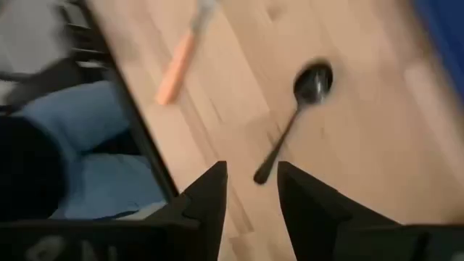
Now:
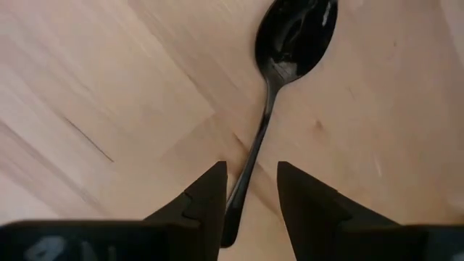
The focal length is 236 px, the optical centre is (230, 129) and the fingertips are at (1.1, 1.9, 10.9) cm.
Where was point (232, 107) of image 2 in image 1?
[278, 110]
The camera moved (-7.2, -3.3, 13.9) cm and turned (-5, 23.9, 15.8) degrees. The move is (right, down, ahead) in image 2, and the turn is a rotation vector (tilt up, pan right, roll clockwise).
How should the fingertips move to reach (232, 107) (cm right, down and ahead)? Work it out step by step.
Same point in image 1: (278, 110)
Lens distortion: small
With the camera's turn undone = (278, 110) rotated by (5, -23.9, -15.8) degrees = (169, 90)
Disparity in x = 169 − 232 = -63 px
Pixels from centre = 169 − 230 = -61 px
Depth = (focal length × move right − pixels from centre × move ahead) / disparity = (236 × (-7.2) − (-61) × 13.9) / (-63) = (-1699.2 − (-847.9)) / (-63) = -851.3 / (-63) = 13.5 cm
Right of the camera = (x − centre x) × depth / focal length = (232 − 230) × 13.5 / 236 = 0.1 cm
Down from the camera = (y − centre y) × depth / focal length = (107 − 129) × 13.5 / 236 = -1.3 cm
Offset = (right, down, depth) − fingertips = (0.1, -1.3, 13.5) − (1.1, 1.9, 10.9) = (-1.0, -3.2, 2.6) cm
Between the fingers? no
